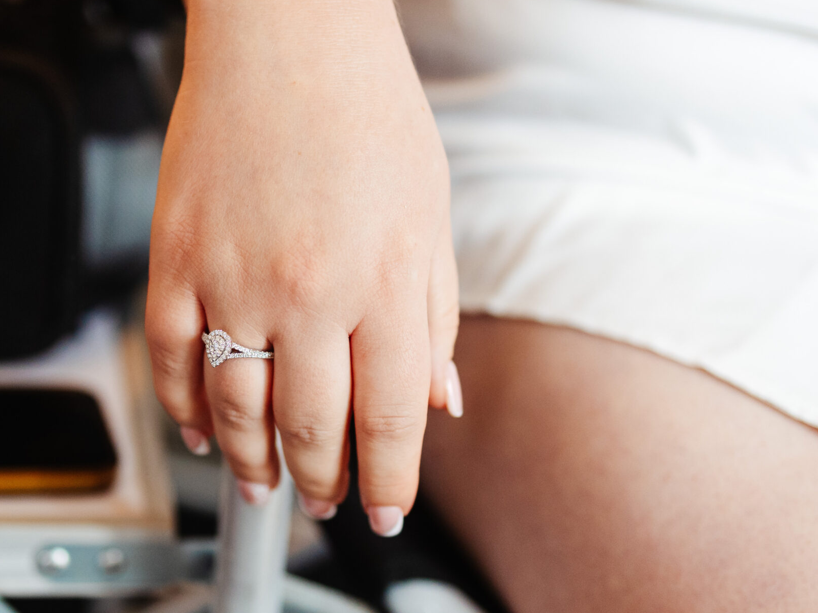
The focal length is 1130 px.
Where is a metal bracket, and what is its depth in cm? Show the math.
Location: (128, 563)
Edges: (35, 563), (214, 562)
Apparent size = √((214 - 35)² + (563 - 562)²) = 179 px
True size ≈ 6.0 cm
Depth = focal length × true size / apparent size = 1130 × 6.0 / 179 = 37.9 cm
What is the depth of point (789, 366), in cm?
34.7
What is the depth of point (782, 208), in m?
0.39
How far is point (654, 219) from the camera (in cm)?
39.6
